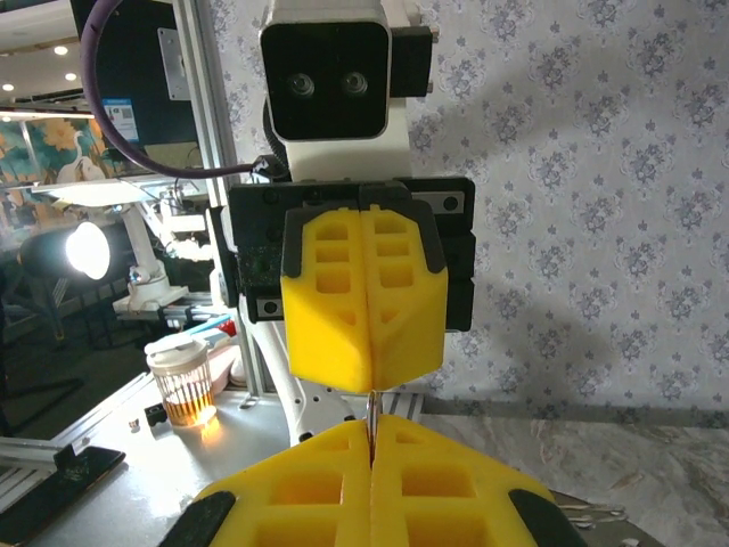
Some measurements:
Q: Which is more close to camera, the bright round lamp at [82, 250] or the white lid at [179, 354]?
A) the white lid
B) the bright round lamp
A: A
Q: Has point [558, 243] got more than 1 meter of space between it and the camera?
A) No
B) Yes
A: A
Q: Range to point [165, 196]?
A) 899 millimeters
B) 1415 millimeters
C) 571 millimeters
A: A
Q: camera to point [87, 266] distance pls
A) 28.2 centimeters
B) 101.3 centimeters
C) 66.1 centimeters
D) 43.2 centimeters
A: B
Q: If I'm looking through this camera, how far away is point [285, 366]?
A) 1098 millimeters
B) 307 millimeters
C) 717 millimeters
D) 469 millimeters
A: D
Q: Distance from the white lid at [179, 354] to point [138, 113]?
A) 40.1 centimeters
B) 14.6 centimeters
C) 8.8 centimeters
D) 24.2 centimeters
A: A
